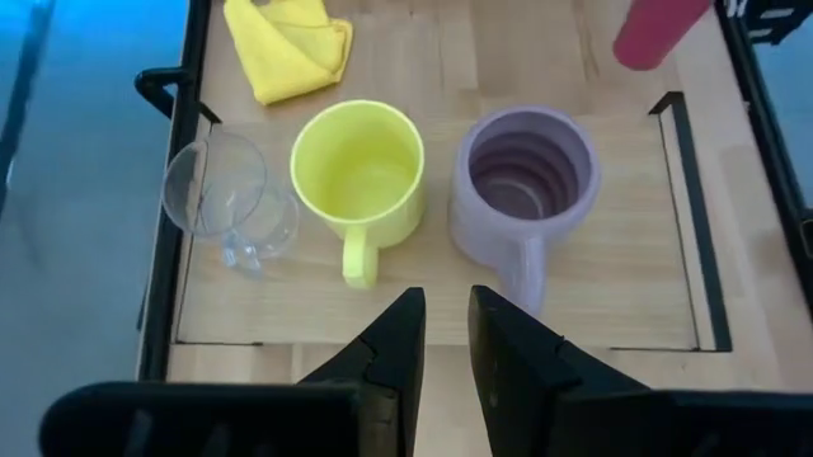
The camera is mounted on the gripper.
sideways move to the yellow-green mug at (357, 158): 2.1 in to the left
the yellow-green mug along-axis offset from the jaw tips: 8.9 in
